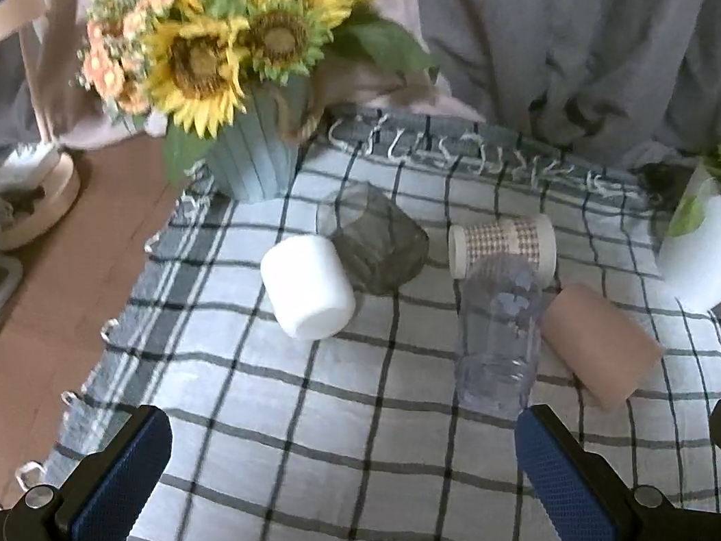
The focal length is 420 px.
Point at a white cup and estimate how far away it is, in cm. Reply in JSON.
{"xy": [309, 286], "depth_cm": 32.0}
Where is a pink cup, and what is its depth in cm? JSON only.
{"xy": [600, 345], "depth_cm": 30.0}
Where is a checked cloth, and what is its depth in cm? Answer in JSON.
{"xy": [349, 475], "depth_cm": 28.6}
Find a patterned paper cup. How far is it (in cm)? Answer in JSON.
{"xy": [501, 246], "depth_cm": 35.8}
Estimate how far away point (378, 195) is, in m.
0.403
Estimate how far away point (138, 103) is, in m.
0.278
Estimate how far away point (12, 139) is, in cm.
55.0
